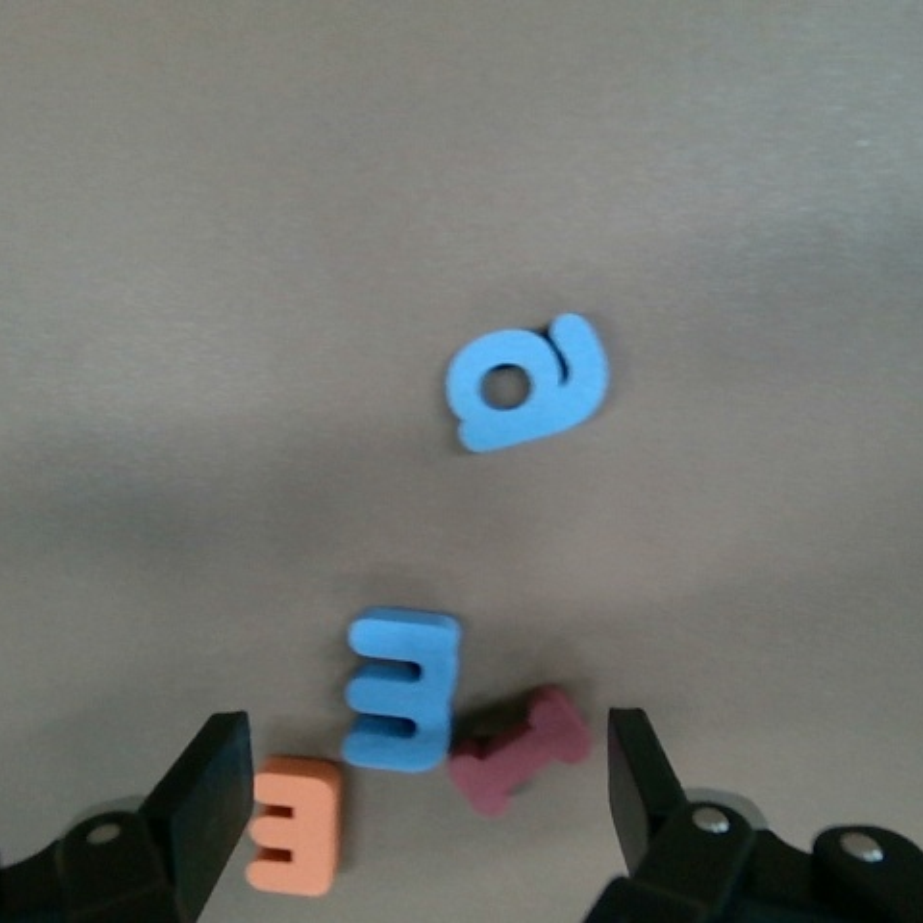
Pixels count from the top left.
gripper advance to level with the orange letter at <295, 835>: 0.4 inches
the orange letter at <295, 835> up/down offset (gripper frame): down 1.2 inches
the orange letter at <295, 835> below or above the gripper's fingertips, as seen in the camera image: below
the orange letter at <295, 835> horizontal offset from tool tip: left 1.3 inches
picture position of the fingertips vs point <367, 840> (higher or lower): higher
